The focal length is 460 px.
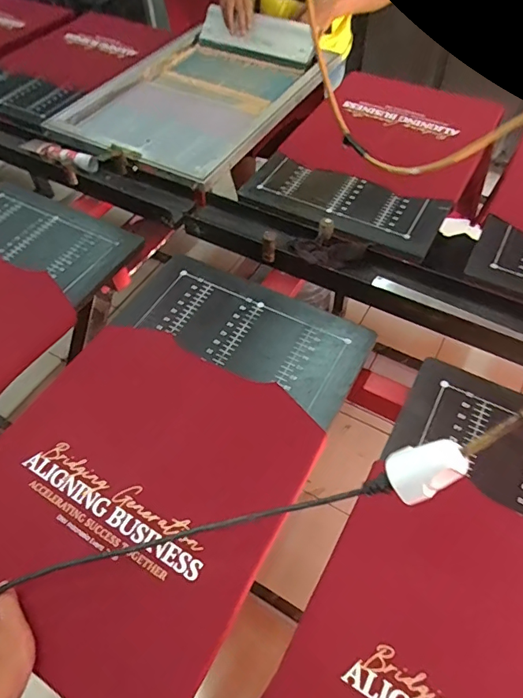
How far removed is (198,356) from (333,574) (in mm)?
368

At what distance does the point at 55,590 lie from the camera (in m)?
0.55

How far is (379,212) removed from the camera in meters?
0.93

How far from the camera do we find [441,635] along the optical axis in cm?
50.8

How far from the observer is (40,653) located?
1.646 feet

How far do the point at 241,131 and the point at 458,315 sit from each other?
2.434ft

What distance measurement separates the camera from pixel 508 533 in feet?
1.86

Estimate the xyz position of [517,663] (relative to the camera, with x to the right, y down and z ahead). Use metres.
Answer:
(0.275, 0.337, 0.495)

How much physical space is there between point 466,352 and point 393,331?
32.0 centimetres

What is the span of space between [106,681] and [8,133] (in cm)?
137.3

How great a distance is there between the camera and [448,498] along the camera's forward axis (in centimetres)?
59.0

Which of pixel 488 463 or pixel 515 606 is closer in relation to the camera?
pixel 515 606

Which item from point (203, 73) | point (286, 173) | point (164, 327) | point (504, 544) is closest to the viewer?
point (504, 544)

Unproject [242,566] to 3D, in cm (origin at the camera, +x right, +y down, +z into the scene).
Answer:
(-2.2, 25.5, 54.1)

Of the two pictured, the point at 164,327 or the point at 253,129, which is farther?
the point at 253,129

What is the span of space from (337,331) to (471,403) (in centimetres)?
22.8

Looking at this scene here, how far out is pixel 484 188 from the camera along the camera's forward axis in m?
1.36

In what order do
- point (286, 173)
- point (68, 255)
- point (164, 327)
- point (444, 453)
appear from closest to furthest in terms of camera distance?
point (444, 453) → point (164, 327) → point (68, 255) → point (286, 173)

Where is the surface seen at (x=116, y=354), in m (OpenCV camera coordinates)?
(-0.229, 0.009, 0.732)

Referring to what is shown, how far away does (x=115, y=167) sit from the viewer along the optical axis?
1026 millimetres

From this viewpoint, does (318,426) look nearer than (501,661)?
No

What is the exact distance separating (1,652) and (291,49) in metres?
1.61

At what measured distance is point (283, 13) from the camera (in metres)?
1.39
